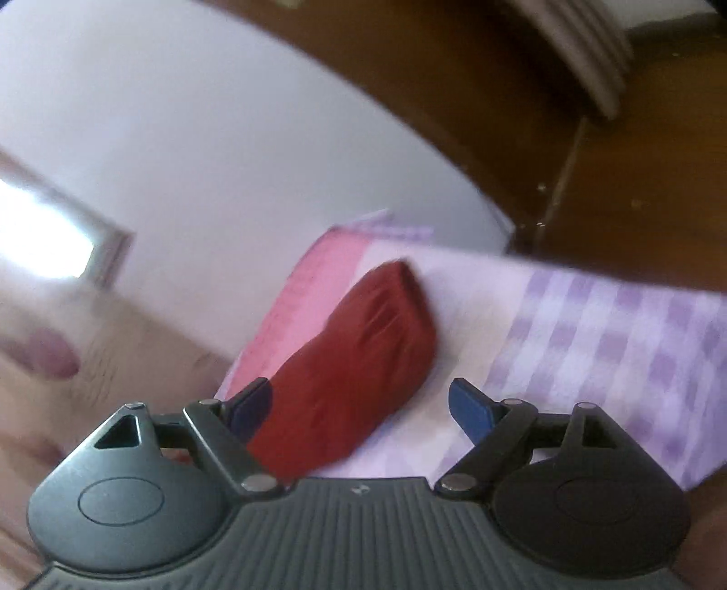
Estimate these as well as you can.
the spot at pixel [457, 239] depth (from camera) (centimeters) = 76.9
the spot at pixel [457, 239] / the spot at pixel [261, 178] distance (centimeters) = 46.0
camera-nearest of the spot at pixel [515, 217] and the spot at pixel [382, 186] = spot at pixel [382, 186]
the spot at pixel [261, 178] z distance from camera (centimeters) = 57.3
Euclidean distance the spot at pixel [92, 213] to the spot at pixel [615, 126] (centimeters) = 131.9
